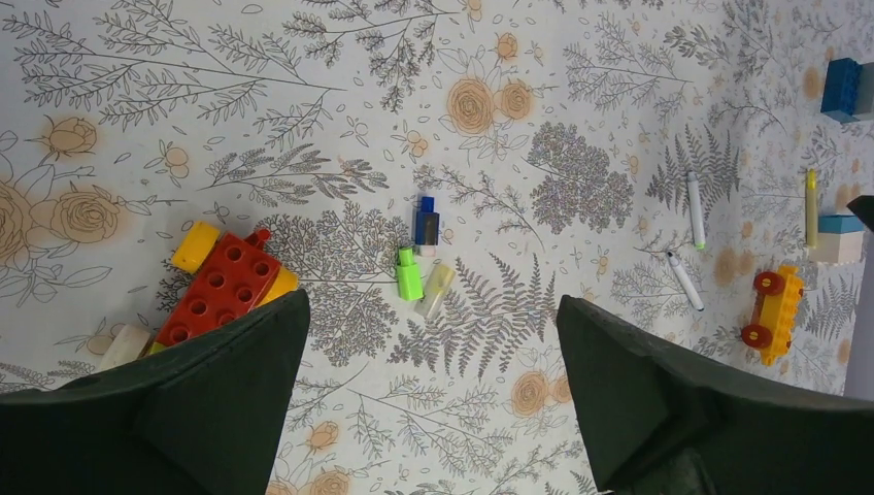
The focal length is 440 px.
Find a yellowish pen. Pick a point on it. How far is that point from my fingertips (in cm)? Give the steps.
Where the fingertips would meet: pixel (432, 308), depth: about 14.9 cm
Yellowish pen: pixel (811, 206), depth: about 56.1 cm
Forward = object depth - fingertip depth = 56.1 - 14.9 = 41.2 cm
Right of the fingertips: about 47.9 cm
Down from the fingertips: about -7.7 cm
Straight-line distance = sqrt(forward^2 + right^2 + down^2) = sqrt(41.2^2 + 47.9^2 + (-7.7)^2) = 63.6 cm
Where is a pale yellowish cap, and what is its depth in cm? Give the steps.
Pixel: (437, 289)
Edges: (422, 314), (447, 265)
Apparent size = sqrt((447 - 422)^2 + (314 - 265)^2) = 55 px
True size: about 3.9 cm
Depth = focal length * true size / apparent size = 440 * 3.9 / 55 = 31.2 cm
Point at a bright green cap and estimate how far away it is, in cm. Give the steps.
Pixel: (409, 274)
Edges: (405, 248), (412, 300)
Apparent size = sqrt((412 - 405)^2 + (300 - 248)^2) = 52 px
True size: about 3.5 cm
Depth = focal length * true size / apparent size = 440 * 3.5 / 52 = 29.6 cm
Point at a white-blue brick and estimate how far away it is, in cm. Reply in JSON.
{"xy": [837, 237], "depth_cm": 55.5}
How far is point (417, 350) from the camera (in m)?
0.320
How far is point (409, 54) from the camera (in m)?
0.293
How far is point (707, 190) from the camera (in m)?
0.462
